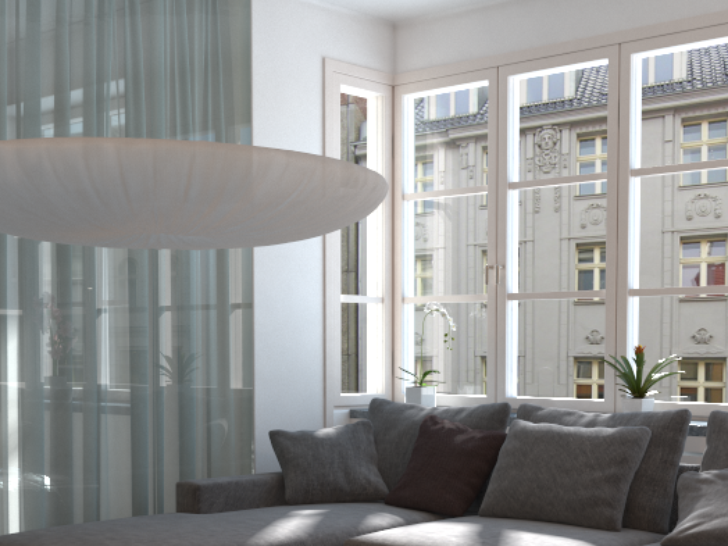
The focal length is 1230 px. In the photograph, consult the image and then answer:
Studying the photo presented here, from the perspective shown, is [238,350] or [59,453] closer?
[59,453]

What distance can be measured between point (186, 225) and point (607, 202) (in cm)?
253

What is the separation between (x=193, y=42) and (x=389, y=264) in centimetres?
154

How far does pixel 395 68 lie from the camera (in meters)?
6.55

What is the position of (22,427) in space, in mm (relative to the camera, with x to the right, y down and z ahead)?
(-1345, 615, 4928)

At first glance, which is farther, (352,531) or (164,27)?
(164,27)

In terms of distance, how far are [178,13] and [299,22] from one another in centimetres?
71

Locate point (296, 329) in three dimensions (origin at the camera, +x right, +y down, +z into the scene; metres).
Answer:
(-0.32, 0.28, 5.99)

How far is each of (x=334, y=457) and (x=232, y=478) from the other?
45 centimetres

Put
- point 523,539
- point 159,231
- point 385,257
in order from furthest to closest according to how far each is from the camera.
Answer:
1. point 385,257
2. point 523,539
3. point 159,231

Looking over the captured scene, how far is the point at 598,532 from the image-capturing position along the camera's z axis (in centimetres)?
438

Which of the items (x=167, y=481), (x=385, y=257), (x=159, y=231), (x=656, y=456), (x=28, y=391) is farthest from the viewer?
(x=385, y=257)

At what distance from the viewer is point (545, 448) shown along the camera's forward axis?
4.78 m

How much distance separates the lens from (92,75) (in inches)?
207

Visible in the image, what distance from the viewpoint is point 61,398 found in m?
5.06

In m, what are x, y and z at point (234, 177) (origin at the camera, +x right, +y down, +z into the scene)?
(-0.35, -0.25, 3.41)

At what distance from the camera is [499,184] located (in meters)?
6.02

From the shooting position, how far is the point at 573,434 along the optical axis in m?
4.74

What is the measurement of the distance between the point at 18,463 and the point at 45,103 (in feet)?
4.68

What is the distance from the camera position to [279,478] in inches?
212

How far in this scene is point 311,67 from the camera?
6148mm

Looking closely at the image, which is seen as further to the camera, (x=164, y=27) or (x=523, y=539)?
(x=164, y=27)

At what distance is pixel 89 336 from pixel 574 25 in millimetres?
2589
